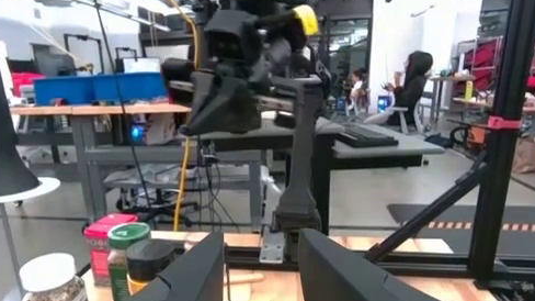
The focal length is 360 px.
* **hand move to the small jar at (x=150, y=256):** Left 8.5 centimetres, down 11.5 centimetres, forward 18.4 centimetres.
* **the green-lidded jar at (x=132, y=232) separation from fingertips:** 30.6 centimetres.
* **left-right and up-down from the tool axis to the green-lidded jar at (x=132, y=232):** Left 12.2 centimetres, down 12.6 centimetres.
